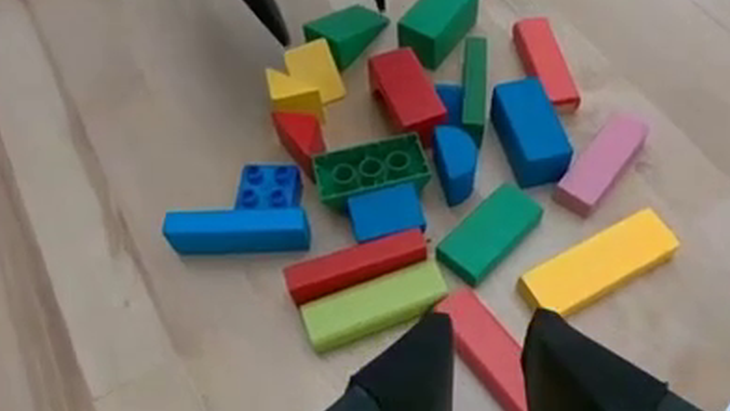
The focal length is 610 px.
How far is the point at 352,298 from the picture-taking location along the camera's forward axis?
1.034ft

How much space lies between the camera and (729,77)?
1.294 ft

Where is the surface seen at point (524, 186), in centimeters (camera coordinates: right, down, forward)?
(9.7, -1.1, 35.8)

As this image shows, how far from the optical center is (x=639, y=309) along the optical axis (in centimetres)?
31.3

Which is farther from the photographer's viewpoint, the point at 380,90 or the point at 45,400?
the point at 380,90

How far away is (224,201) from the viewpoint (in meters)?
0.374

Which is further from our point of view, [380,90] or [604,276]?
[380,90]

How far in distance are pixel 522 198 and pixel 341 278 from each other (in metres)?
0.114

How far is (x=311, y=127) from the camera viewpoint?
0.368 meters

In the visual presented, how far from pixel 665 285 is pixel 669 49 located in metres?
0.190

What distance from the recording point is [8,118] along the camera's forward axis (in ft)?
1.391

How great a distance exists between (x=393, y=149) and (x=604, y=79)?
0.533 ft

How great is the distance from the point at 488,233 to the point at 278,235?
0.116 metres

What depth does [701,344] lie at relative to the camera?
29.9 cm

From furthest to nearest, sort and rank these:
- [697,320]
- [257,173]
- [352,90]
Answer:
[352,90] > [257,173] > [697,320]

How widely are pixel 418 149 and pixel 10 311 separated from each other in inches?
9.53

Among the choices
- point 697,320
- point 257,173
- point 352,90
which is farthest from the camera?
point 352,90

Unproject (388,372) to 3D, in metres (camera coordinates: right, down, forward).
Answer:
(0.003, 0.022, 0.077)

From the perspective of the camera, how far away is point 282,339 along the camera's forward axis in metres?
0.325

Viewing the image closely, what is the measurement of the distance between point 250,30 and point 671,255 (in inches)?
12.80

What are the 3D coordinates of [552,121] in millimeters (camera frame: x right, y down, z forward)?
(113, -50, 352)

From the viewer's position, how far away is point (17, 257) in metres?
0.366
